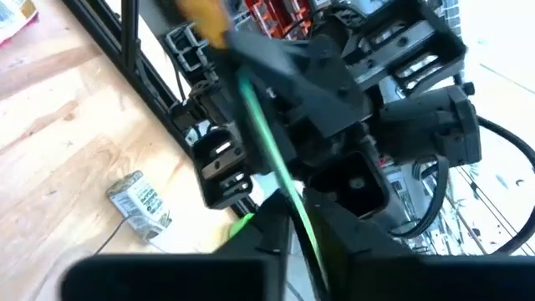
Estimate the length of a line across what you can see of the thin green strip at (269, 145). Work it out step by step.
Physical span ≈ 8.5 cm
Endpoints: (238, 74), (326, 277)
Span in pixels = √((326 - 238)² + (277 - 74)²) = 221 px
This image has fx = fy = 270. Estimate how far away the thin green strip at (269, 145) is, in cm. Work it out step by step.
Depth = focal length · physical span / span in pixels = 270 · 8.5 / 221 = 10.4 cm
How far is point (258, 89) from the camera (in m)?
0.129
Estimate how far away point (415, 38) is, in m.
0.152
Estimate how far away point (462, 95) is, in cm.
20.0
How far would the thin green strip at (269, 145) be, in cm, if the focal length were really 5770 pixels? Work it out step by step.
Depth = focal length · physical span / span in pixels = 5770 · 8.5 / 221 = 221.9 cm
